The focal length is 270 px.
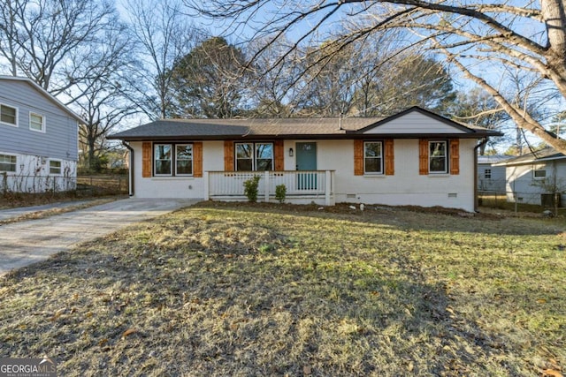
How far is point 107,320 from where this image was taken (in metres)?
2.34

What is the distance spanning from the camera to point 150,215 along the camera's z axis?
6.73 m

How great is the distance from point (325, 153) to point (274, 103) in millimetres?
5425

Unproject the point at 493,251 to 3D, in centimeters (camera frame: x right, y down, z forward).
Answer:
(367, 110, 472)

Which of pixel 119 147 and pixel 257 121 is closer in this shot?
pixel 257 121

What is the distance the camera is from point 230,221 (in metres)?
5.91

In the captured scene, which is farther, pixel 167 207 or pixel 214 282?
pixel 167 207

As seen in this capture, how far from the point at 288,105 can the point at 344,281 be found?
418cm

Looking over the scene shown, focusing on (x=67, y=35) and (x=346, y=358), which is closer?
(x=346, y=358)

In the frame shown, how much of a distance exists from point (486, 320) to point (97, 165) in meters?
26.8

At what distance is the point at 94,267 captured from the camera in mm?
3400

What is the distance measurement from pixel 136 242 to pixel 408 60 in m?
6.59

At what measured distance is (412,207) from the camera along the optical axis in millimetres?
10203

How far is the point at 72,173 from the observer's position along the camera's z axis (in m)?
15.4

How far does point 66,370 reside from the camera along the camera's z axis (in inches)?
70.4

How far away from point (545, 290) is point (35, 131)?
18747 mm

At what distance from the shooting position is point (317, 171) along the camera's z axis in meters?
9.45

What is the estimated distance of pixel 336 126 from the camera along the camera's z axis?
11.3 metres

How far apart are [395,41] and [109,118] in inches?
1121

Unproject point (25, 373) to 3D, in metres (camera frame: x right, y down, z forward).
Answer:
(-1.79, 1.29, 1.88)

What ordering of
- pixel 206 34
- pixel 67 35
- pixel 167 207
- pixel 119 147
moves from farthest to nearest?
pixel 119 147, pixel 67 35, pixel 167 207, pixel 206 34

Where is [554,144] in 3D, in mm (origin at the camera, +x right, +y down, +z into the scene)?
(5273, -860, 5258)

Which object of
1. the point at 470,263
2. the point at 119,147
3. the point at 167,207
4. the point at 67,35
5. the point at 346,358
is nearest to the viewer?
the point at 346,358
